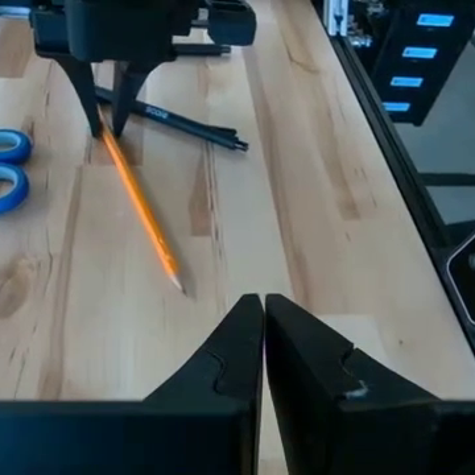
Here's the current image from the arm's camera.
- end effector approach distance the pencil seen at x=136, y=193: 17.2 centimeters
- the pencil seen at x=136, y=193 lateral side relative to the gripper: Left
